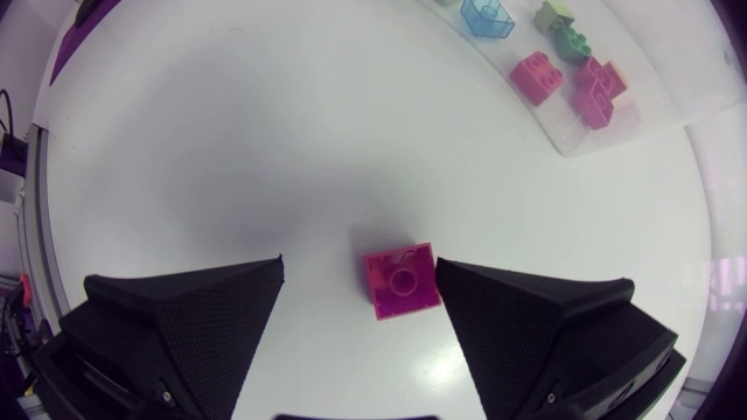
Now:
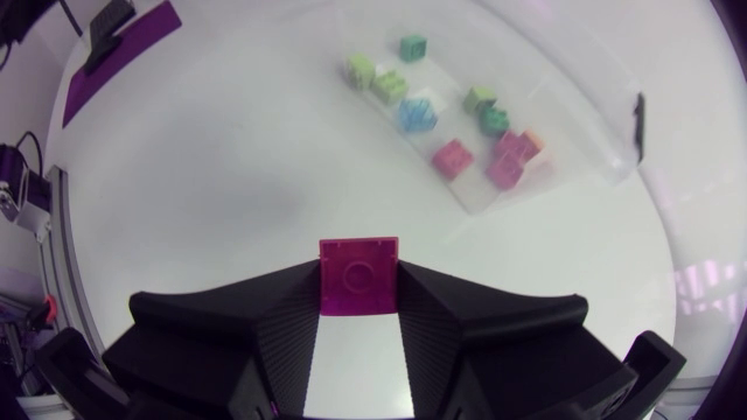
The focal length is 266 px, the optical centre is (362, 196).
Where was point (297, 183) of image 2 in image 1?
[321, 93]
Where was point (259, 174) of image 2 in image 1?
[265, 84]
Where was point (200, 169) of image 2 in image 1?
[185, 89]
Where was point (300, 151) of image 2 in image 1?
[326, 52]
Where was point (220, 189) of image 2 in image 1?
[208, 110]
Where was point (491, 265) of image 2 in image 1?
[584, 226]
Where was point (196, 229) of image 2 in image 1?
[173, 168]
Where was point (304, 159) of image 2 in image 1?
[332, 62]
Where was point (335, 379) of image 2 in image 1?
[374, 392]
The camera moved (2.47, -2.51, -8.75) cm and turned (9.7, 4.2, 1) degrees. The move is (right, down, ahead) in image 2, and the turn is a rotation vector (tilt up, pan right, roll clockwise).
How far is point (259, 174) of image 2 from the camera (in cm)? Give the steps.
In image 1: (265, 84)
Lens distortion: too large to triangulate
Depth ≈ 25.5 cm
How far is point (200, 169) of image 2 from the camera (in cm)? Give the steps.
In image 1: (185, 89)
Lens distortion: too large to triangulate
Depth ≈ 25.1 cm
